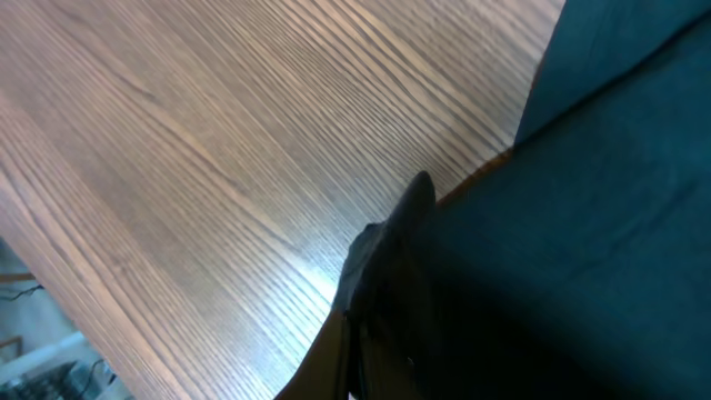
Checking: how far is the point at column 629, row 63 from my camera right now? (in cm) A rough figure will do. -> The point at column 629, row 63 sits about 19 centimeters away.
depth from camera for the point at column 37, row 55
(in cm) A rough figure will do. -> It's about 34 centimeters away.
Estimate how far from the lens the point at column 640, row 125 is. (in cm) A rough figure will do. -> The camera is 20 centimeters from the point at column 640, row 125.
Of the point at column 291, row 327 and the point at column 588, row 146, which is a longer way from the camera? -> That would be the point at column 291, row 327.
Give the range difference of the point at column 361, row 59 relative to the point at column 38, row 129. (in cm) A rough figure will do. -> Estimated -11 centimeters.
